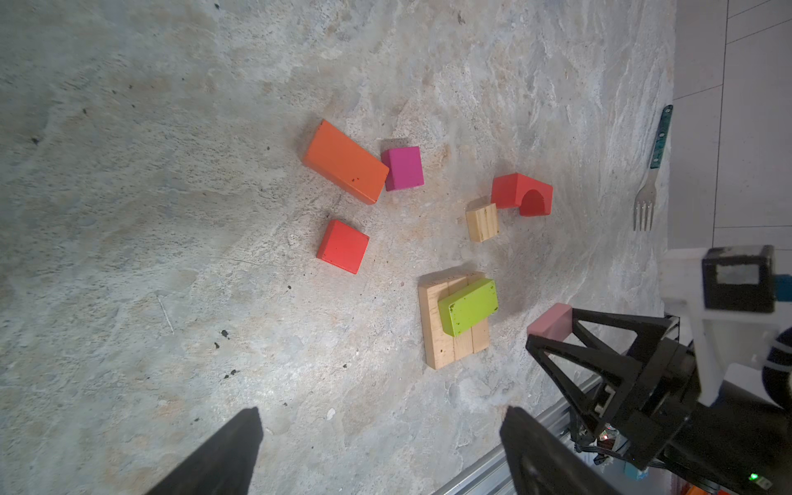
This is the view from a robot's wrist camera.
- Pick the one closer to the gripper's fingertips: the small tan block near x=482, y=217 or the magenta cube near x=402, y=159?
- the magenta cube
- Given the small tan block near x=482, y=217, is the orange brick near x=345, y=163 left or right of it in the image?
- left
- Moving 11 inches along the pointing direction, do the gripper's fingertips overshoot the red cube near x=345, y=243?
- yes
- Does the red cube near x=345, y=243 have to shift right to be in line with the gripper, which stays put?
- yes
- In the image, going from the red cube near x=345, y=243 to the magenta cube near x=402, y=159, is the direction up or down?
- up
